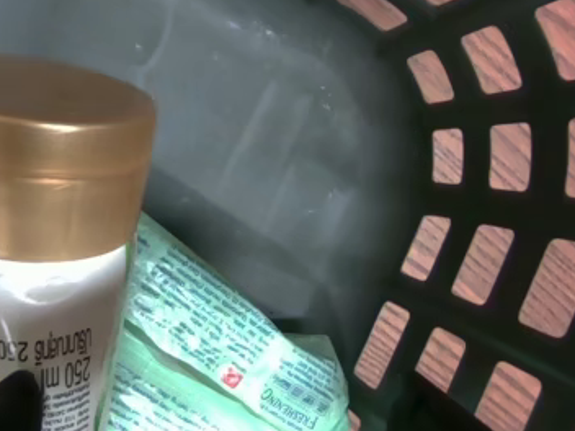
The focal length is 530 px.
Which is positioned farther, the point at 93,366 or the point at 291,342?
the point at 291,342

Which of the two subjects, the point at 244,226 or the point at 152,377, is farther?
the point at 244,226

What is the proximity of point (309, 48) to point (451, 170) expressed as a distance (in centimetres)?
5.9

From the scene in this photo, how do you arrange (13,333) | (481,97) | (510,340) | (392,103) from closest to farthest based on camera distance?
(13,333) < (510,340) < (481,97) < (392,103)

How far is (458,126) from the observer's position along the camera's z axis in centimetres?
16.7

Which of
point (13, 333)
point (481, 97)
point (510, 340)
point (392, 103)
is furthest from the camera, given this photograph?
point (392, 103)

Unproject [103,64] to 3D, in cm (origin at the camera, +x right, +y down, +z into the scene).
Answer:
(-5.7, -4.7, 15.7)

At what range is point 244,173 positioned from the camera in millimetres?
175

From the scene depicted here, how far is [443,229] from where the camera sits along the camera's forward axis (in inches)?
6.72

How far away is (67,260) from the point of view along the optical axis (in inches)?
3.76

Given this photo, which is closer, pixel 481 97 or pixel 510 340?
pixel 510 340

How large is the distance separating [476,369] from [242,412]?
0.07 m

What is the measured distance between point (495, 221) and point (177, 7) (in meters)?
0.11

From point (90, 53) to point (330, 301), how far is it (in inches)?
4.45

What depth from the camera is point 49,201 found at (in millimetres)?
90

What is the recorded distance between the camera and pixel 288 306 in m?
0.18

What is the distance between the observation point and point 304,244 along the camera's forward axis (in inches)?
7.23

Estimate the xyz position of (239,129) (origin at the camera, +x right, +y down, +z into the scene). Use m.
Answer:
(-0.016, -0.028, 0.173)

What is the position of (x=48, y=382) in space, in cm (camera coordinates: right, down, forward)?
(-4.8, 3.4, 10.1)

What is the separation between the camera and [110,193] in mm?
98

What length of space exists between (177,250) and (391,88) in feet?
0.29

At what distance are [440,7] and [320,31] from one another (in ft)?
0.13

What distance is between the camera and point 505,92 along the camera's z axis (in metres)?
0.15
